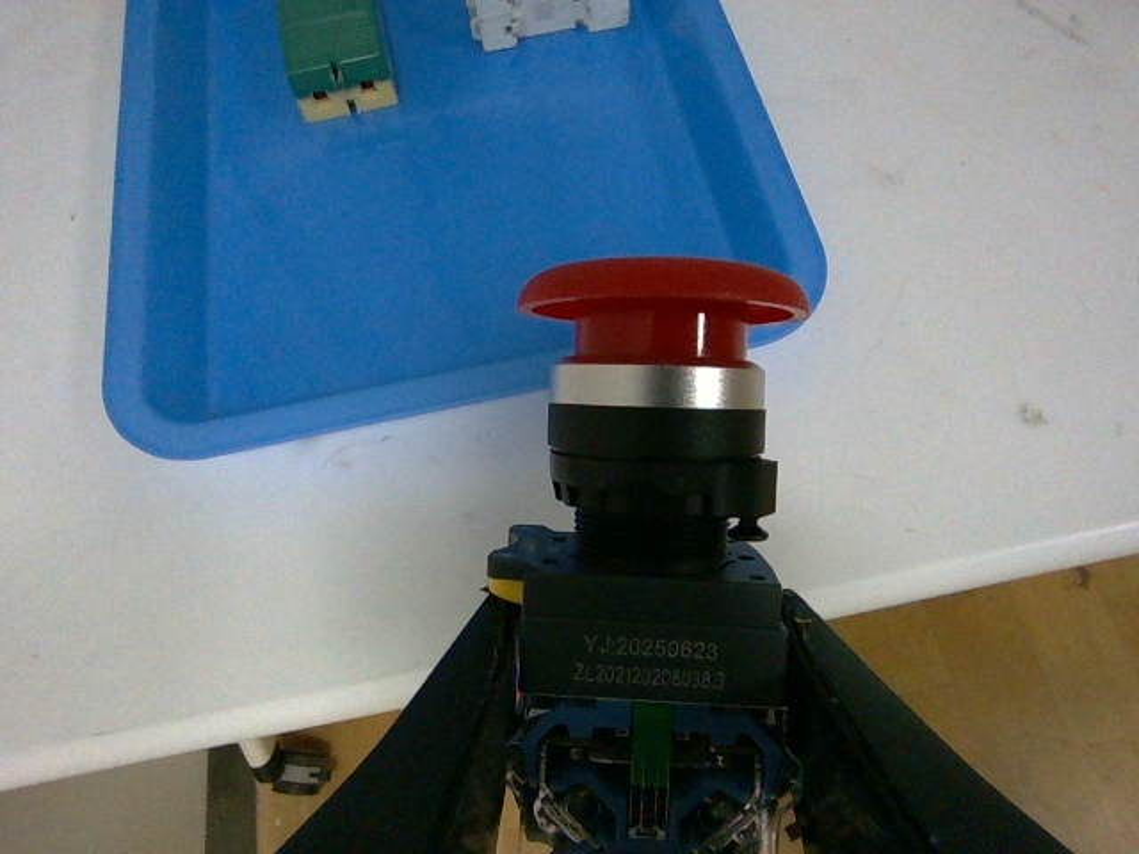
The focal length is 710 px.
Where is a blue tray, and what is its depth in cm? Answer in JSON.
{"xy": [317, 276], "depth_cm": 29.9}
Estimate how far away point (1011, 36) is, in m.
0.34
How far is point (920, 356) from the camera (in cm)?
27.6
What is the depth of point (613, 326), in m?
0.09
